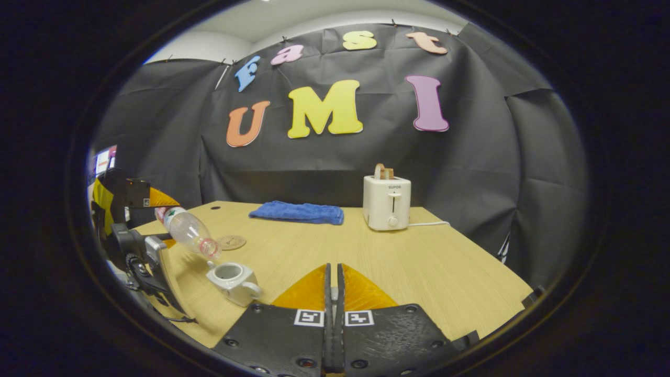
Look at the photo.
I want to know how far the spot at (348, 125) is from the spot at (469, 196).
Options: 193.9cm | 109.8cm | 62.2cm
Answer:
62.2cm
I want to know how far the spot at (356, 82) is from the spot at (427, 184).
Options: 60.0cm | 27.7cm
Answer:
60.0cm
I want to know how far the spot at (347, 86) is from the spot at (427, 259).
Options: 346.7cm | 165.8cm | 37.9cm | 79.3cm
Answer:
79.3cm
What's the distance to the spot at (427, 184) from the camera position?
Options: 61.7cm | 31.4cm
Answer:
61.7cm
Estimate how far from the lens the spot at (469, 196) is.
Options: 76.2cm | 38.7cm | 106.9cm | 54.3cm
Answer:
54.3cm
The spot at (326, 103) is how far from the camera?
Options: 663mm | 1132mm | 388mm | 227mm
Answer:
663mm
